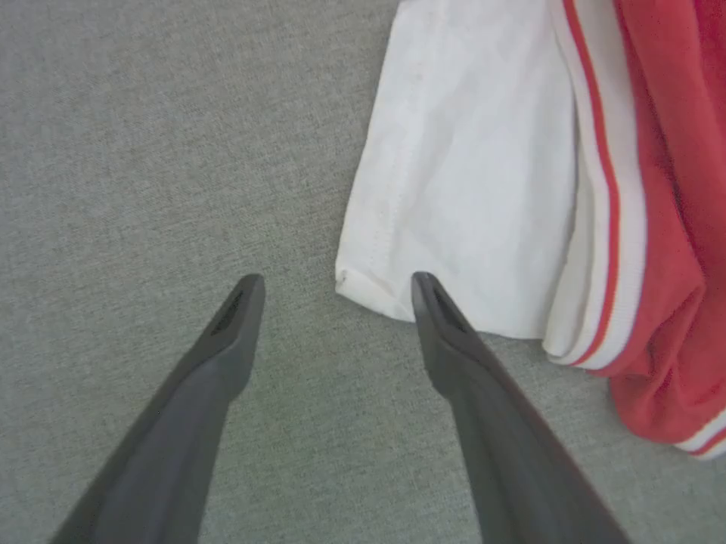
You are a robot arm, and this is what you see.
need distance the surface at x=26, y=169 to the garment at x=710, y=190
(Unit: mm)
It comes to 241 millimetres.
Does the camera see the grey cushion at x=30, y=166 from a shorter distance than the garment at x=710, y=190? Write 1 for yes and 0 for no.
0
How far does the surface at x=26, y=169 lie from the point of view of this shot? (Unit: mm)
134 millimetres from the camera.
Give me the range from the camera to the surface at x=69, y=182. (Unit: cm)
Roughly 13.4 centimetres from the viewpoint.
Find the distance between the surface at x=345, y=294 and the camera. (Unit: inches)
Depth: 5.1 inches.
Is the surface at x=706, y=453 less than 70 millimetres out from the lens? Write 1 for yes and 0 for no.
0
